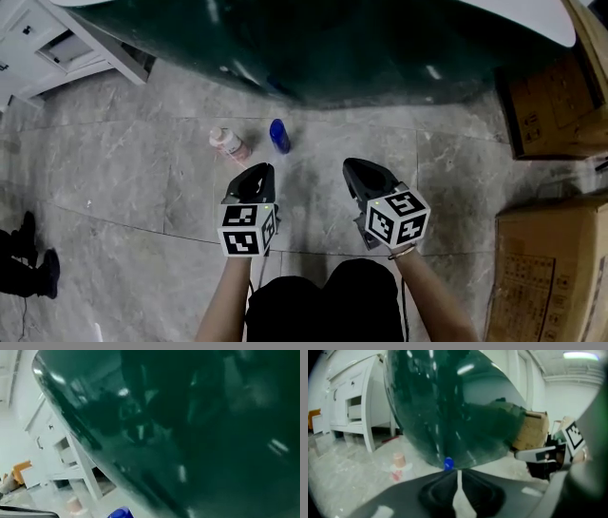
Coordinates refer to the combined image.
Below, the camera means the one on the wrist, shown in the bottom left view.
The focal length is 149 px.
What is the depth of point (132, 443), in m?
0.291
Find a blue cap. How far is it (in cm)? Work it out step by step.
Pixel: (121, 516)
Opposite edges: (108, 515), (132, 514)
Size in pixels = sqrt((132 - 108)**2 + (515 - 514)**2) = 24 px
Real size ~ 4.5 cm
Depth = focal length * real size / size in pixels = 149 * 4.5 / 24 = 27.9 cm
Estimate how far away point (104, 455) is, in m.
0.353
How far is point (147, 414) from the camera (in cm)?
24.4
